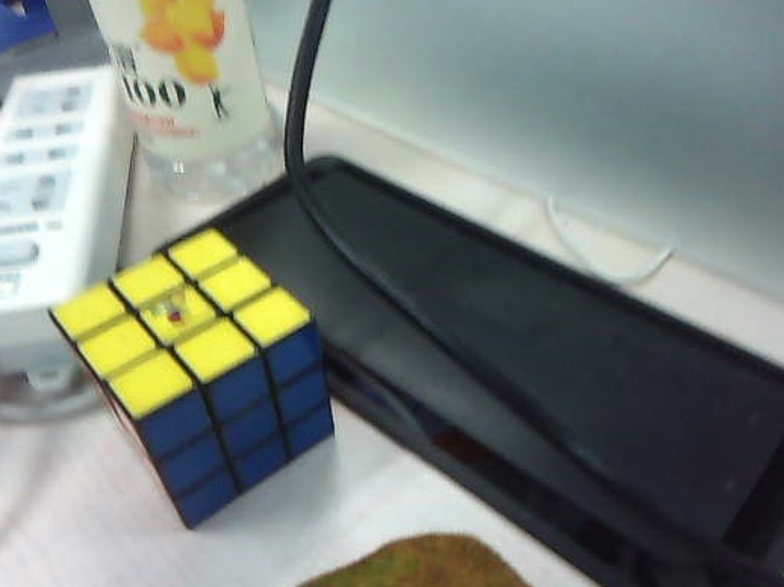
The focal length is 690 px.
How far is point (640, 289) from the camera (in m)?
0.276
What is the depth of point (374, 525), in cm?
21.1
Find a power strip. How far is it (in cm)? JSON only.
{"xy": [24, 197], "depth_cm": 26.8}
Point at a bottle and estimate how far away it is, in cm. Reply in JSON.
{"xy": [191, 76], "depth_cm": 28.5}
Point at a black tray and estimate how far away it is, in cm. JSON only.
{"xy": [562, 378], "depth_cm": 24.0}
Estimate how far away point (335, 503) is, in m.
0.217
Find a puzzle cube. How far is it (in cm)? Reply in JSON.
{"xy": [200, 371], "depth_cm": 18.2}
